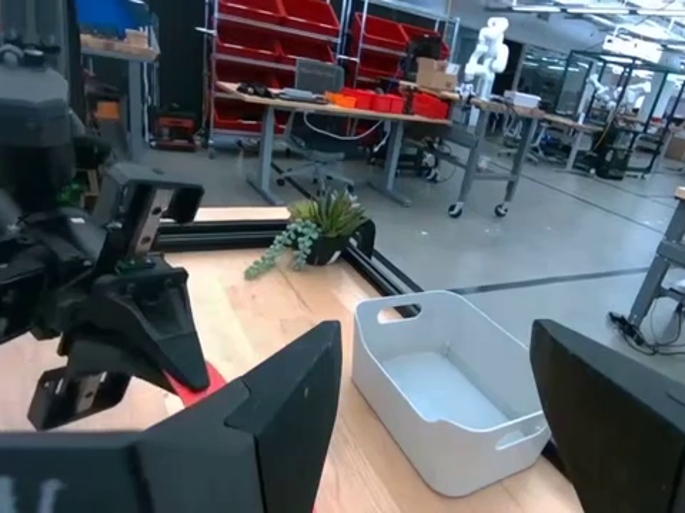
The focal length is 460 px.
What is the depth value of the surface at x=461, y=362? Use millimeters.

about 508 mm

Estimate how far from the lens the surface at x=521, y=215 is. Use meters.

about 3.99 m

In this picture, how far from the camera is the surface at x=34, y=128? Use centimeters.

about 28 cm

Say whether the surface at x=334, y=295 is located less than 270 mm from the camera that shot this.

no

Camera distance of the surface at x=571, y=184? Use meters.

about 5.21 m

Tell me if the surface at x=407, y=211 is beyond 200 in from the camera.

no

